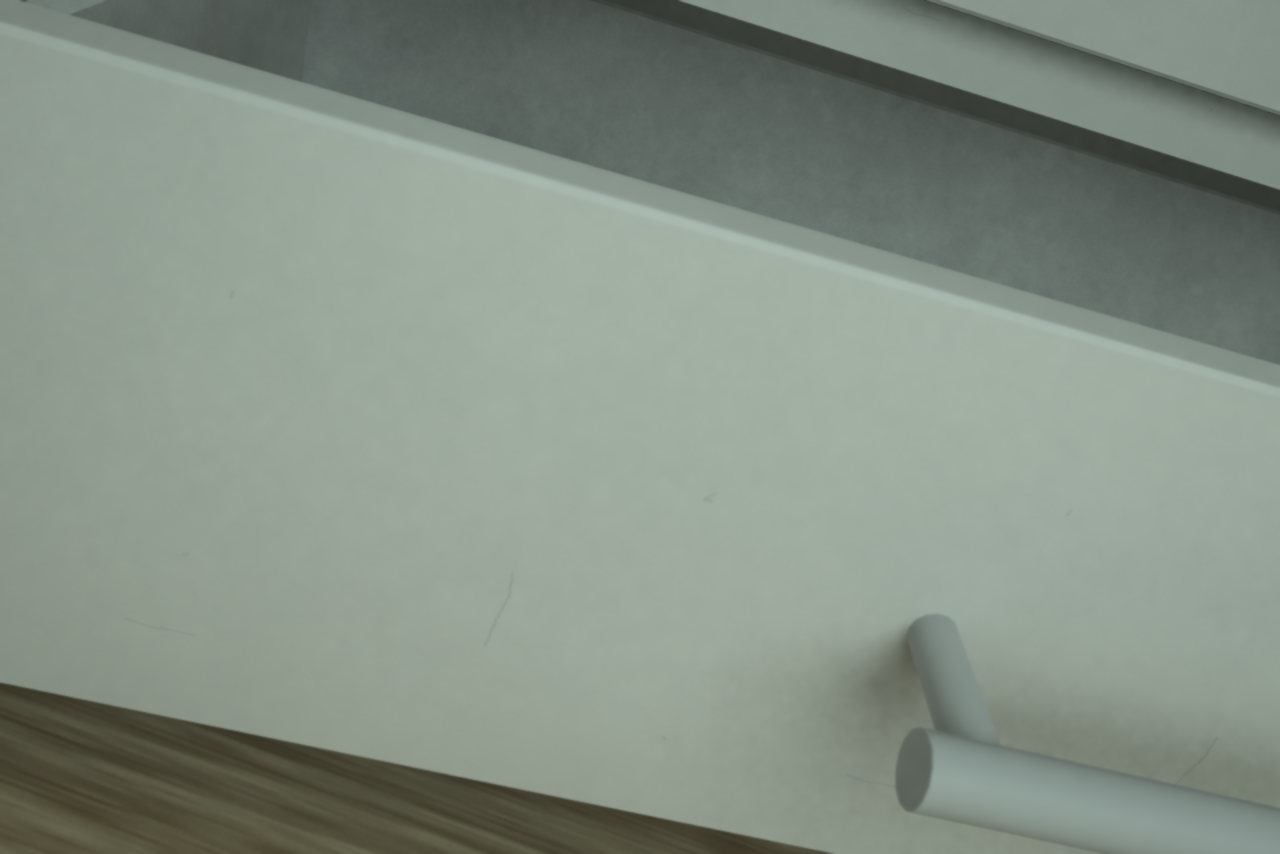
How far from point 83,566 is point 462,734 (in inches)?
2.57

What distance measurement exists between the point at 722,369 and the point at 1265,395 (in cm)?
7.5

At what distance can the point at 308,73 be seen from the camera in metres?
0.375

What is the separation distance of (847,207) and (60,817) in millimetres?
315

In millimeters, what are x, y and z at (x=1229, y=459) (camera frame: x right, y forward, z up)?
(84, 153, -5)

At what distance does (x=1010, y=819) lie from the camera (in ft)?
0.457

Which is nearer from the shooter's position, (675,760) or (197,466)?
(197,466)

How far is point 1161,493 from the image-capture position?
15.6cm

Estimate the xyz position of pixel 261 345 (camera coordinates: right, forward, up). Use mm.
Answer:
(-51, 145, 11)

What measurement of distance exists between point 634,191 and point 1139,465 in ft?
0.268

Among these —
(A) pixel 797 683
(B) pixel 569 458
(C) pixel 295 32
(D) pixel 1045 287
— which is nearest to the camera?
(B) pixel 569 458

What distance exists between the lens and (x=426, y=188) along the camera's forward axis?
0.134 m

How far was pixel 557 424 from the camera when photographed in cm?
15.1

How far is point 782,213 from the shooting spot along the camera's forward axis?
0.400 m

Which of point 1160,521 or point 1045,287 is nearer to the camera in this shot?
point 1160,521

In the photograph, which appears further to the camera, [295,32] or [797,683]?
[295,32]

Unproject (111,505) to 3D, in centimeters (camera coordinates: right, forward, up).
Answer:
(-7.8, 15.8, -1.2)

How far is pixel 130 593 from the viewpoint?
167 mm

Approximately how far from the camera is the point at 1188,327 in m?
0.422

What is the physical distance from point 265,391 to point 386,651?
0.049 meters

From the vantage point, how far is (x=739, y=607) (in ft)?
0.549

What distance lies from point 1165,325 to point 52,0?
1.271 feet

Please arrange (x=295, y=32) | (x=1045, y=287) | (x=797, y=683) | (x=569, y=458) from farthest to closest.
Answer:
(x=1045, y=287), (x=295, y=32), (x=797, y=683), (x=569, y=458)
